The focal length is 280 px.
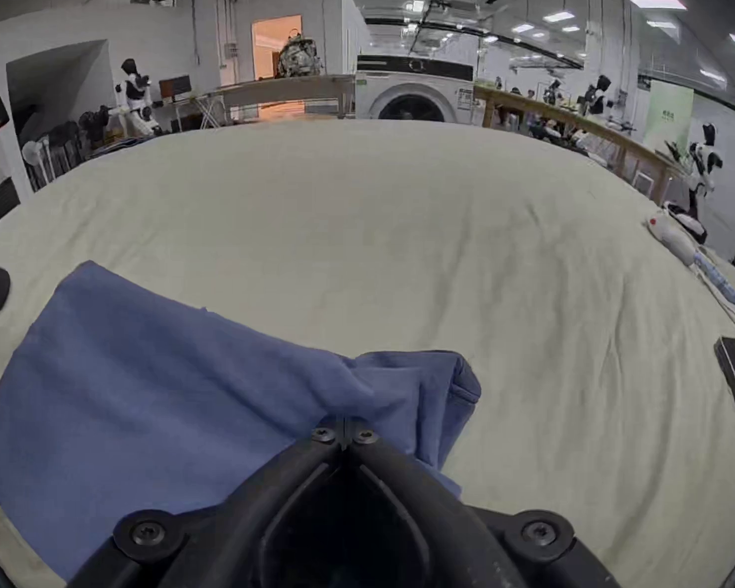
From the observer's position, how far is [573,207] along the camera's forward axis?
32.7 centimetres

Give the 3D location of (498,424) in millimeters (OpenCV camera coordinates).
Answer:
(66, 64, 122)

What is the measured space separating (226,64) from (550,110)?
6.064 meters

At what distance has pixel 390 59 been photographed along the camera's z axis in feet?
3.390

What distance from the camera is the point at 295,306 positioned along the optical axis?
0.568ft

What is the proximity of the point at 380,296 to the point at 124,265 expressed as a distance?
0.773 feet

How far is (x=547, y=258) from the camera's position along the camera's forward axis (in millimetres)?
225

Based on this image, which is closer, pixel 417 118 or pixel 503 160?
pixel 503 160

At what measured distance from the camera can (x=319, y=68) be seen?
126.3 cm

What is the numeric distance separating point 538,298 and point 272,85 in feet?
5.331

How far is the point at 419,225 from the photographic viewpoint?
25.3cm

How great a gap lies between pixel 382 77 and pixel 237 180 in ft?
3.903

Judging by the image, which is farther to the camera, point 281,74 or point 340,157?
point 281,74

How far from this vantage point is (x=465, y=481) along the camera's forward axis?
10.3 centimetres

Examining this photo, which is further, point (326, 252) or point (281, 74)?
point (281, 74)

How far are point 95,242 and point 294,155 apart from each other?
1.082 ft

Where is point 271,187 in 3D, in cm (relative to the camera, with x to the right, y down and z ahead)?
(-11.4, -12.8, 31.0)

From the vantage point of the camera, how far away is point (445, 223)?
0.257 m

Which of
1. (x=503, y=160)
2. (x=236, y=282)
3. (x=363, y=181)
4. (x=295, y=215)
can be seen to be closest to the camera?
(x=236, y=282)

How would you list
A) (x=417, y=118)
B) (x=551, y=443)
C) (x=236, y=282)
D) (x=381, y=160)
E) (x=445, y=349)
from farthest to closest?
(x=417, y=118)
(x=381, y=160)
(x=236, y=282)
(x=445, y=349)
(x=551, y=443)

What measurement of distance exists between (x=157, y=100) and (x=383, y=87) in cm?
512.6

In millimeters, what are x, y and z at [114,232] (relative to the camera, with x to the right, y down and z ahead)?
(-297, -74, 238)

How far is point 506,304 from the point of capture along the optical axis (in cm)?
18.0
